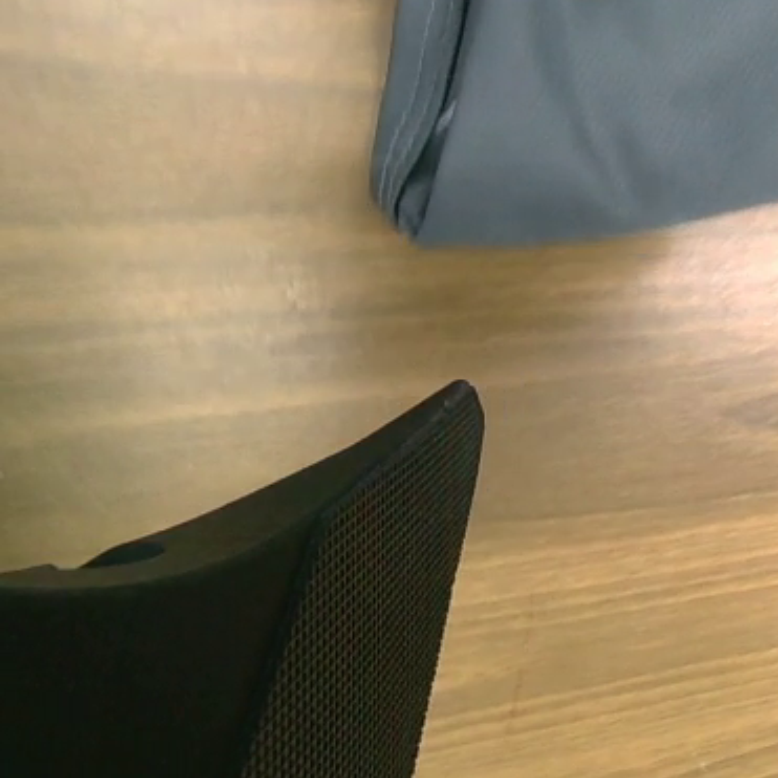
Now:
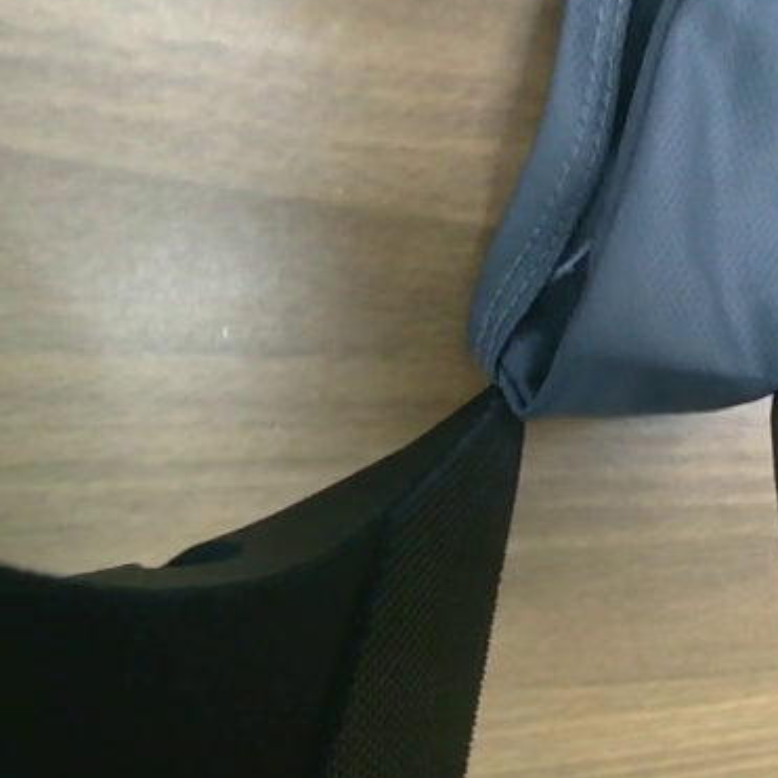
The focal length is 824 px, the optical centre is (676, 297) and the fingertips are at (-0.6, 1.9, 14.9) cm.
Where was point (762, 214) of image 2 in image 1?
[611, 49]
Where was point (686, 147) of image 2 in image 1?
out of view
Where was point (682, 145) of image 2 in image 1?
out of view
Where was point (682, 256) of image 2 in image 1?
[540, 92]
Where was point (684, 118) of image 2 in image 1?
out of view
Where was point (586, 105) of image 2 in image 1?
out of view
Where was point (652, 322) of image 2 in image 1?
[518, 153]
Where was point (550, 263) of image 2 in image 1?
[433, 113]
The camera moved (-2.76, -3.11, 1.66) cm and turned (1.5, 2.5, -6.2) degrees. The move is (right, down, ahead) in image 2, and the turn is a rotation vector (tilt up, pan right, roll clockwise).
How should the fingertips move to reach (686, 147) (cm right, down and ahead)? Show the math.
Same point in image 1: out of view, so can't triangulate
Depth ≈ 13.6 cm
Right of the camera = (x - centre x) · depth / focal length = (686 - 676) · 13.6 / 824 = 0.2 cm
Down from the camera = (y - centre y) · depth / focal length = (147 - 297) · 13.6 / 824 = -2.5 cm
Offset = (right, down, depth) - fingertips = (0.2, -2.5, 13.6) - (-0.6, 1.9, 14.9) = (0.8, -4.4, -1.3) cm
Would the fingertips close on that exact spot? no
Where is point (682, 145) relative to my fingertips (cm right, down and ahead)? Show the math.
Same point in image 1: out of view, so can't triangulate
Depth ≈ 13.5 cm
Right of the camera = (x - centre x) · depth / focal length = (682 - 676) · 13.5 / 824 = 0.1 cm
Down from the camera = (y - centre y) · depth / focal length = (145 - 297) · 13.5 / 824 = -2.5 cm
Offset = (right, down, depth) - fingertips = (0.1, -2.5, 13.5) - (-0.6, 1.9, 14.9) = (0.7, -4.4, -1.4) cm
Would the fingertips close on that exact spot? no
